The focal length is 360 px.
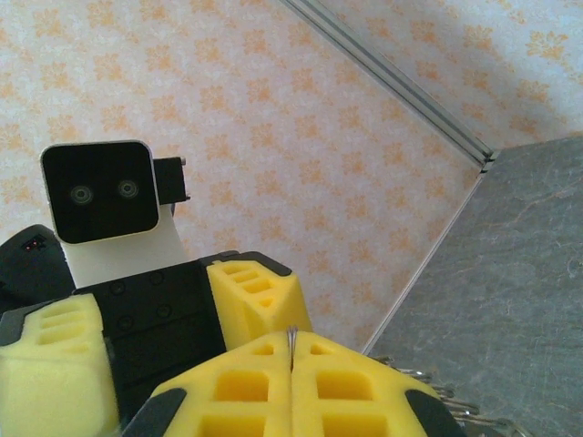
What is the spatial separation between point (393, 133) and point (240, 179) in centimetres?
34.0

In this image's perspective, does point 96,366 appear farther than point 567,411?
No

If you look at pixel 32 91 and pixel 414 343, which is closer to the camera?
pixel 414 343

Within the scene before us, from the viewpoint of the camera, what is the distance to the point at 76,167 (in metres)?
0.144

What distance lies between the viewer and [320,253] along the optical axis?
2.485ft

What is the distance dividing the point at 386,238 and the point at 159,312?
680 millimetres

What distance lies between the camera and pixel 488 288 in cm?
52.2

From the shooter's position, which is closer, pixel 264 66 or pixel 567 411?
pixel 567 411

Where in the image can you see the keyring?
(291, 337)

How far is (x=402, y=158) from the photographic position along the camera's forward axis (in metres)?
0.774

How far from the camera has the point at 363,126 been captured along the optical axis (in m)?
0.754

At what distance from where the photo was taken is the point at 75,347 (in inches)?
3.47

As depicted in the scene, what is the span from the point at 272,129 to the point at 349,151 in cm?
16.7

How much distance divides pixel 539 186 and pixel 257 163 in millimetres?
496

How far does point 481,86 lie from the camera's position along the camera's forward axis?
0.622 meters

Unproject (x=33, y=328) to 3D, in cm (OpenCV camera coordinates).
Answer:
(-7.5, 3.2, 10.1)

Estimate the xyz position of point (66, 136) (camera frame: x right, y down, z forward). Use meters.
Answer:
(-0.426, -0.148, 0.659)

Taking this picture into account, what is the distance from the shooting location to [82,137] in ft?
2.177
